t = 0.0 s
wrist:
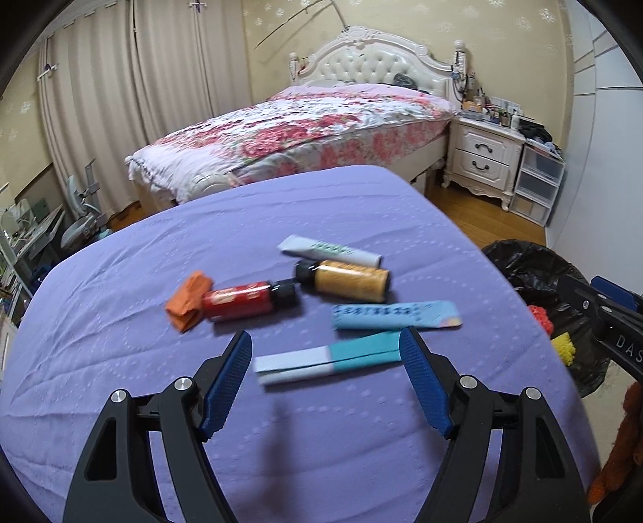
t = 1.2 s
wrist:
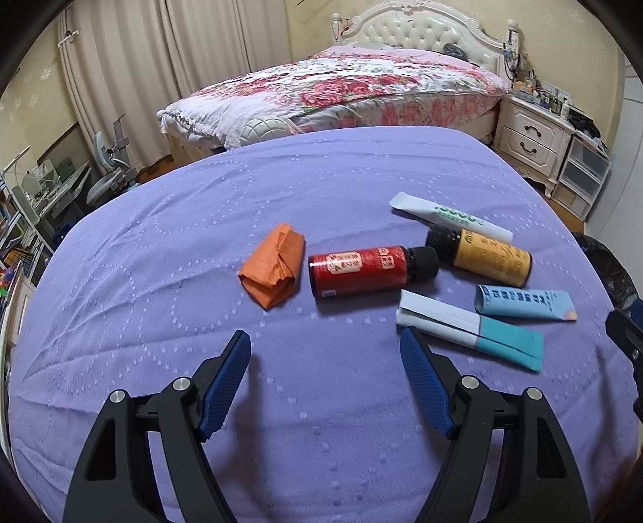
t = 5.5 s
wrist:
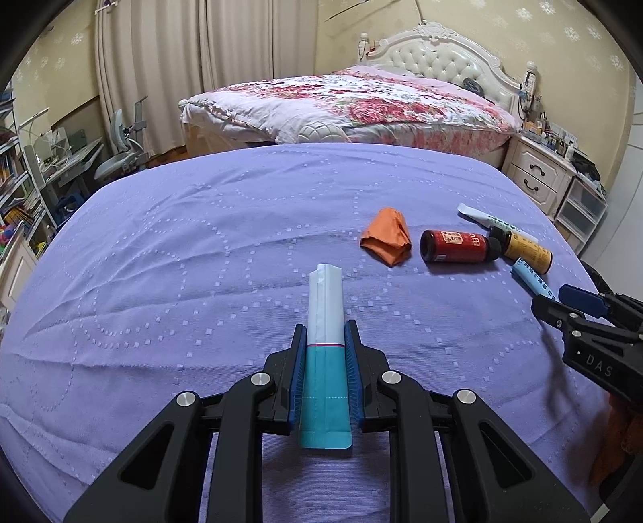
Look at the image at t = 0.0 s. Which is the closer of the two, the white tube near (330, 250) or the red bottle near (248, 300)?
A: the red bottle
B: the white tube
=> A
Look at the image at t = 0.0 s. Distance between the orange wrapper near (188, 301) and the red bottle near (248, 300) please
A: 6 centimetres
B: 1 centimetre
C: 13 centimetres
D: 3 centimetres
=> A
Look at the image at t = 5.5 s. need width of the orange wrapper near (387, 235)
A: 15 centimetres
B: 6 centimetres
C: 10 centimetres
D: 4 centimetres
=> D
